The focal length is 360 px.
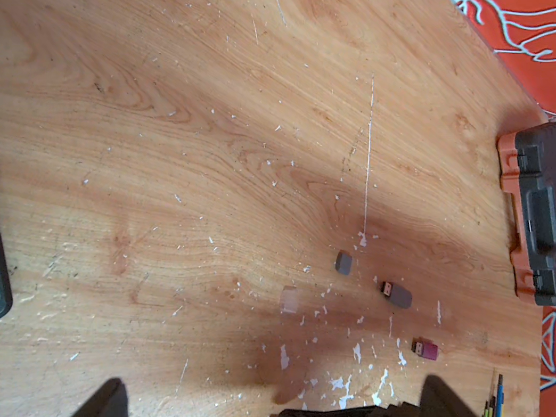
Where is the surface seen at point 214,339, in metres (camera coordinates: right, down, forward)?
(-0.047, 0.091, 0.270)

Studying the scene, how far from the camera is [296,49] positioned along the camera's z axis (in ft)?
1.068

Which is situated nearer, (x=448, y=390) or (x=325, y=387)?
(x=448, y=390)

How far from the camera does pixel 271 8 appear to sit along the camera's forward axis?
0.308 meters

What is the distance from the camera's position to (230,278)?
0.917 ft

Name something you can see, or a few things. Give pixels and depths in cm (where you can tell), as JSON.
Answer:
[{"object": "grey cap", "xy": [343, 263], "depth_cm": 34.9}, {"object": "grey drive", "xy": [398, 294], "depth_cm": 40.1}, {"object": "clear cap", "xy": [290, 297]}, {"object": "pink drive", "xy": [426, 350], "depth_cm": 43.1}]

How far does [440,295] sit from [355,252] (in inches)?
6.75

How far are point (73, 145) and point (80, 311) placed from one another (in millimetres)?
94

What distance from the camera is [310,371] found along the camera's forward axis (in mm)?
328

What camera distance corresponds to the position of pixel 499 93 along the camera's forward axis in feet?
1.960

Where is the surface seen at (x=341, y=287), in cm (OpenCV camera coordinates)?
(6.2, 7.2, 35.5)

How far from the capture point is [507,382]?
57.7 cm

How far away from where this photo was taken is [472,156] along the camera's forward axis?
0.530m

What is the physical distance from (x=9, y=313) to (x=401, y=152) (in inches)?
15.19

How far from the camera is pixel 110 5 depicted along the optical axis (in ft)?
0.746

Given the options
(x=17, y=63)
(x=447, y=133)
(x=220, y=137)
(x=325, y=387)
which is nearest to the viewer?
(x=17, y=63)

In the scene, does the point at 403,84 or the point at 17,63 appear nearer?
the point at 17,63

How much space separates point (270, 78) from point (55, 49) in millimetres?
161
